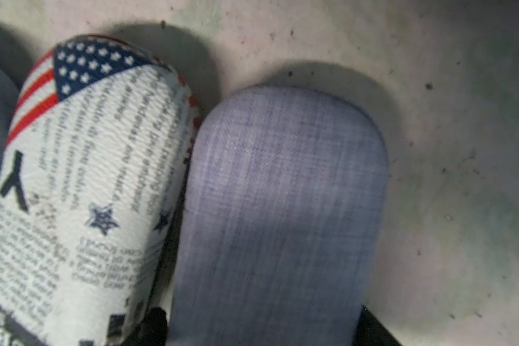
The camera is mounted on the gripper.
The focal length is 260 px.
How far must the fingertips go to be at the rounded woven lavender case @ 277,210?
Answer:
About 4.7 cm
